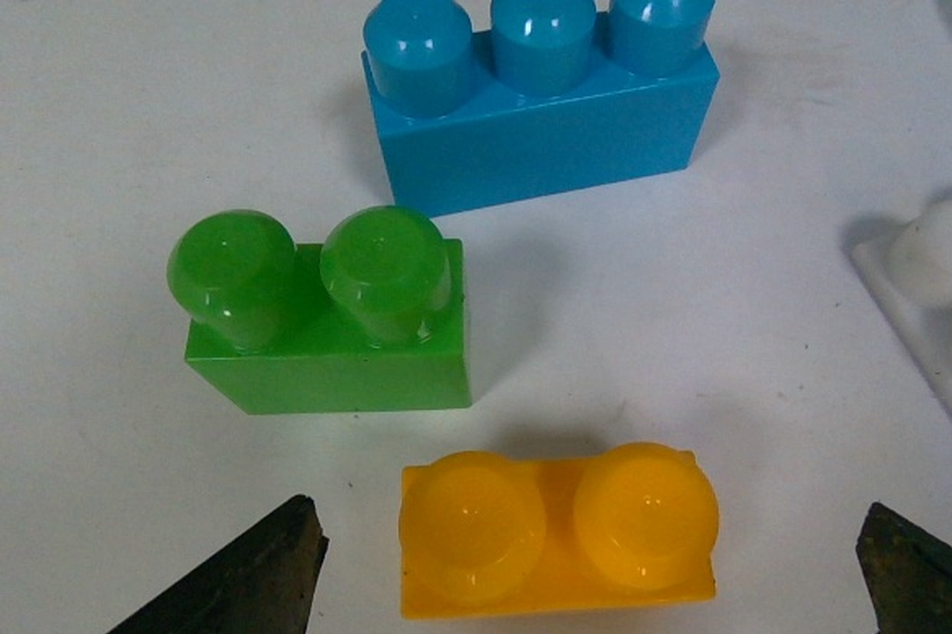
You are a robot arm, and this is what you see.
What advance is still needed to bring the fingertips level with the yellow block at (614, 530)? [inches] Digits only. 0.4
